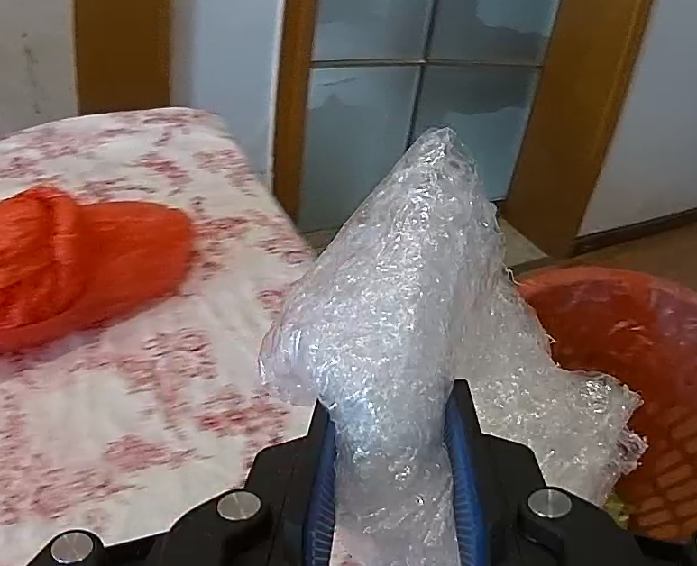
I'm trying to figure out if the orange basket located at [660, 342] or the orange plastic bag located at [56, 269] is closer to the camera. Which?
orange plastic bag

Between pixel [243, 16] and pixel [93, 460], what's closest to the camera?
pixel [93, 460]

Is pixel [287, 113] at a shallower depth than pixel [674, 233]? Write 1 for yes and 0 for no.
1

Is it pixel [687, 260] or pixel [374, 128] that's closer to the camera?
pixel [374, 128]

